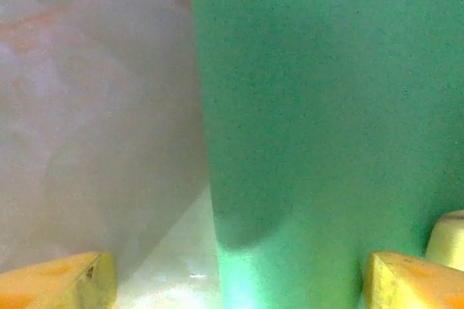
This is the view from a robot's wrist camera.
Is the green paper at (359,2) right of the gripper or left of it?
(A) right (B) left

(A)

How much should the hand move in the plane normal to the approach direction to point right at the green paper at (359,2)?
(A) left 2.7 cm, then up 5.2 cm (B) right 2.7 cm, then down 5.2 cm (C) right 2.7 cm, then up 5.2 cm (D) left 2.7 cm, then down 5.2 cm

(C)

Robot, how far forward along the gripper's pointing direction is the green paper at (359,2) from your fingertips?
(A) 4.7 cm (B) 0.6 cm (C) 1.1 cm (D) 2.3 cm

(D)

